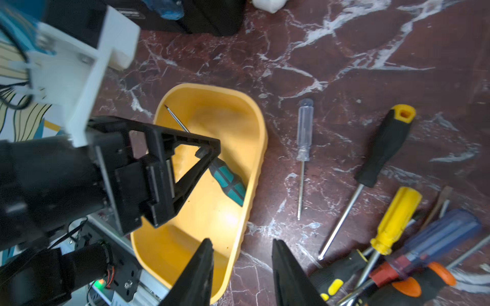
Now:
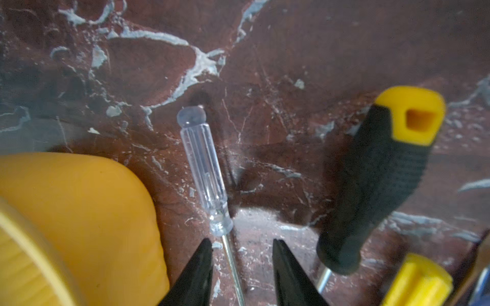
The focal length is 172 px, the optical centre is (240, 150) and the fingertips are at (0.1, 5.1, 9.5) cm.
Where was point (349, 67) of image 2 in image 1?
[382, 99]
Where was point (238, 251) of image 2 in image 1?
[304, 180]
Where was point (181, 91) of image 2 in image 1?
[301, 94]
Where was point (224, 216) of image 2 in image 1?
[307, 152]
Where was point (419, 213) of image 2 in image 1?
[410, 171]
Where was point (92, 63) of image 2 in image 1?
[262, 74]
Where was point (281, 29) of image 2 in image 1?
[355, 79]
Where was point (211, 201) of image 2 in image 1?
[302, 143]
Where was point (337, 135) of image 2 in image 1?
[372, 125]
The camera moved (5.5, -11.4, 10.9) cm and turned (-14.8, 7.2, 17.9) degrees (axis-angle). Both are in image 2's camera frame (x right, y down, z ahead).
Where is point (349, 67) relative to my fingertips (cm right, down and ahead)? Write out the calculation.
Match in image 1: (382, 99)
Lens distortion: small
Corrected for the turn = (382, 99) rotated by (14.8, -7.2, -17.9) degrees = (337, 11)
Disparity in y = 11 - 67 = -56 px
Pixels from centre = 11 - 150 = -139 px
Depth = (focal length · move down - pixels from centre · move ahead) / disparity = (172 · (-11.4) - (-139) · 10.9) / (-56) = (-1960.8 - (-1515.1)) / (-56) = -445.7 / (-56) = 8.0 cm
Right of the camera ≈ 5.1 cm
Down from the camera ≈ -3.6 cm
From the fingertips = (right, down, depth) - fingertips = (5.1, -3.6, 8.0) - (0.1, 5.1, 9.5) = (5.0, -8.7, -1.5) cm
If I closed now, would that point be between the fingertips? no
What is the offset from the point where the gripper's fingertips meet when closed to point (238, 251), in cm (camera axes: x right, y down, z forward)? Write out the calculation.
Match in image 1: (304, 180)
Lens distortion: small
Corrected for the turn = (304, 180) rotated by (14.8, -7.2, -17.9) degrees = (280, 119)
Disparity in y = 119 - 251 = -132 px
Pixels from centre = 119 - 150 = -31 px
Depth = (focal length · move down - pixels from centre · move ahead) / disparity = (172 · (-11.4) - (-31) · 10.9) / (-132) = (-1960.8 - (-337.9)) / (-132) = -1622.9 / (-132) = 12.3 cm
Right of the camera ≈ -0.2 cm
Down from the camera ≈ 6.7 cm
From the fingertips = (right, down, depth) - fingertips = (-0.2, 6.7, 12.3) - (0.1, 5.1, 9.5) = (-0.3, 1.6, 2.8) cm
If I closed now, would that point be between the fingertips? no
